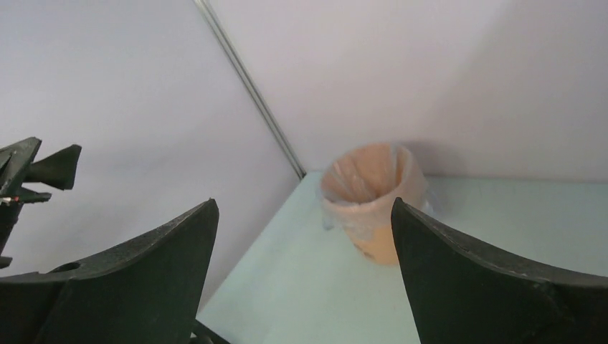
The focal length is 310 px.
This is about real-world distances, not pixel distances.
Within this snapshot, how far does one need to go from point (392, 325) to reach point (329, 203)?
0.999ft

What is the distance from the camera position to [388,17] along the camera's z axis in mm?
737

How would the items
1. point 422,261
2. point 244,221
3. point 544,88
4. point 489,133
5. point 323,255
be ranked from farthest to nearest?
point 244,221 > point 323,255 > point 489,133 > point 544,88 > point 422,261

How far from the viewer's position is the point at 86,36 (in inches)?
30.68

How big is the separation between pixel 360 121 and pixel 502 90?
0.408m

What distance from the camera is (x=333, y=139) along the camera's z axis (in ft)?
3.704

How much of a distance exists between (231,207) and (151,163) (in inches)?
12.60

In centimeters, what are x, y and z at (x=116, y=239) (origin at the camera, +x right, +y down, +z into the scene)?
(-52.7, 18.7, 85.0)

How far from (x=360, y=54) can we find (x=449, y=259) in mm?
834

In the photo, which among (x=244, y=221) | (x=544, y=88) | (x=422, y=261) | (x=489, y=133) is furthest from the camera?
(x=244, y=221)

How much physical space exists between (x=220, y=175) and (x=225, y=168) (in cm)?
3.4

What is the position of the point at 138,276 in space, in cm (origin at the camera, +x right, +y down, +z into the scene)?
(-4.3, 2.7, 7.8)

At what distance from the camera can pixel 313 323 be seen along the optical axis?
2.542 ft

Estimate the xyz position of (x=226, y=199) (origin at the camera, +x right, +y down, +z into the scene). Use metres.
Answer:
(-0.285, 0.098, 1.106)

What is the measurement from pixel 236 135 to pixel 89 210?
1.665 ft

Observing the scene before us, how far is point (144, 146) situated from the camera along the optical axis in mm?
894

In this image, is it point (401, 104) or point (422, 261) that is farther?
point (401, 104)

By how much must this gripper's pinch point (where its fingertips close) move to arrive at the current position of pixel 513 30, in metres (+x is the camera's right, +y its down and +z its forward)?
(0.425, -0.307, 0.475)

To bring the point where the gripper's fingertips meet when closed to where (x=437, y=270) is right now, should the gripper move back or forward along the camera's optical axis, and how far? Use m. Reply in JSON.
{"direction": "back", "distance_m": 0.051}

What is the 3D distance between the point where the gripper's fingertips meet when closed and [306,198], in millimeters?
1055

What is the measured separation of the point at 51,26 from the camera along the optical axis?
2.388 ft

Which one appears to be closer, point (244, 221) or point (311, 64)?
point (311, 64)

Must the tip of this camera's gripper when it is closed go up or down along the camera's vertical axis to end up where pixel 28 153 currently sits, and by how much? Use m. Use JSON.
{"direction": "up", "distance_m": 0.043}

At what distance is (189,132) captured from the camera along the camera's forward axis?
993 millimetres

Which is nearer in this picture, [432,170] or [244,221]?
[432,170]

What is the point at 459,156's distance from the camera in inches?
35.07

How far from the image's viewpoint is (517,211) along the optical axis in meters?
0.760
